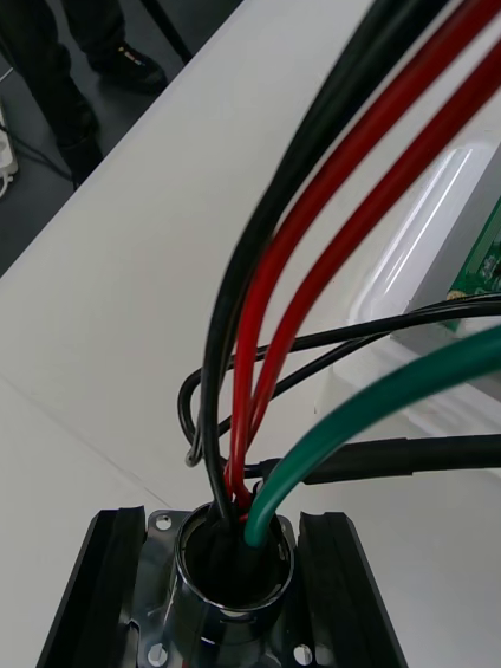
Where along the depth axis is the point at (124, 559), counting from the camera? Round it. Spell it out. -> eight centimetres
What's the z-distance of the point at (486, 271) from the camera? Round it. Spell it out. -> nineteen centimetres
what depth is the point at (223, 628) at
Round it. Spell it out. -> eight centimetres
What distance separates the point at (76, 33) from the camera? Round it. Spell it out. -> one hundred eleven centimetres
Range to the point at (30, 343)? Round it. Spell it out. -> thirty-five centimetres
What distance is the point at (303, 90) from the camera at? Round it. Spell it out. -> forty-one centimetres
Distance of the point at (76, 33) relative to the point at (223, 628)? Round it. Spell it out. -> one hundred thirty-eight centimetres
